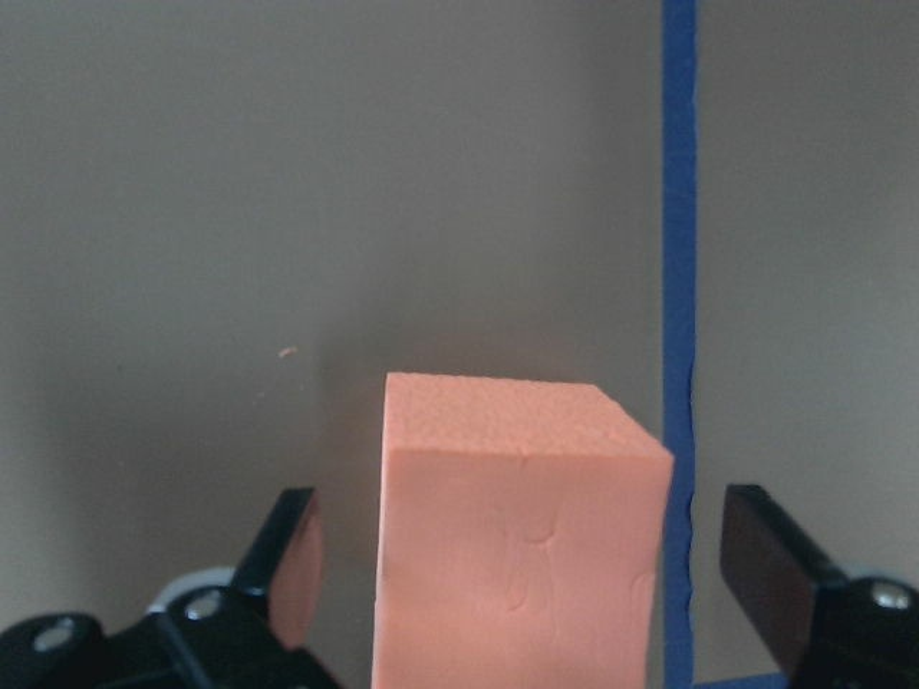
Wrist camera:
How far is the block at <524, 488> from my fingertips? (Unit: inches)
1 inch
